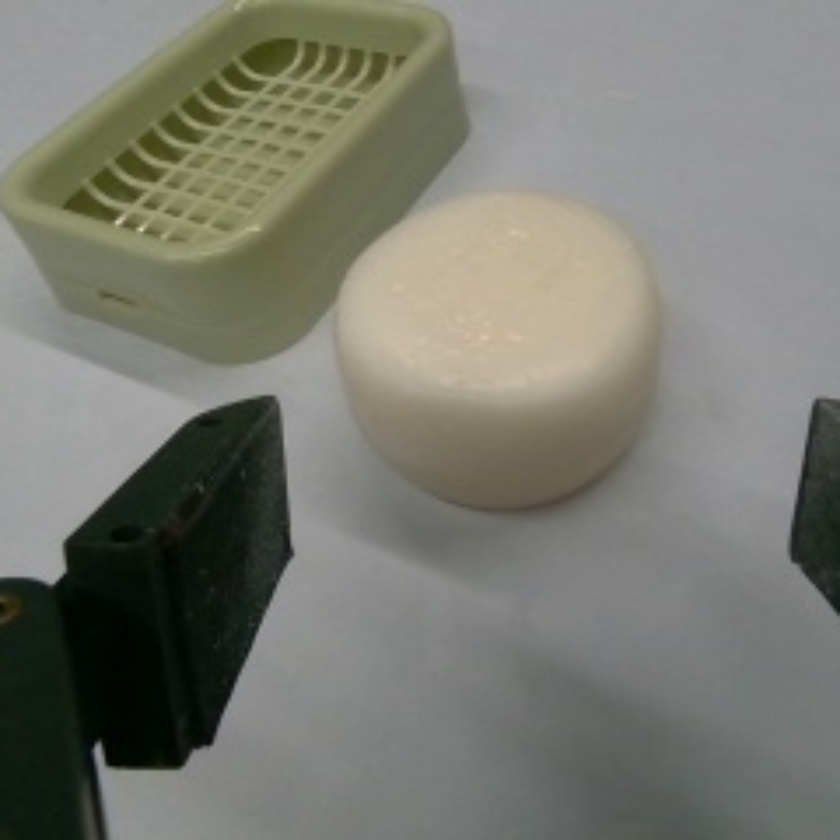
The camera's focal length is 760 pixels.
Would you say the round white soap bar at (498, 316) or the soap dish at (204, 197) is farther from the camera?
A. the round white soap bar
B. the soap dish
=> B
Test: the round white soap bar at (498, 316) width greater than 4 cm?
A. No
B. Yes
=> B
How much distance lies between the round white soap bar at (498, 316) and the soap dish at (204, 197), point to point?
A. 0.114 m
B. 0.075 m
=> A
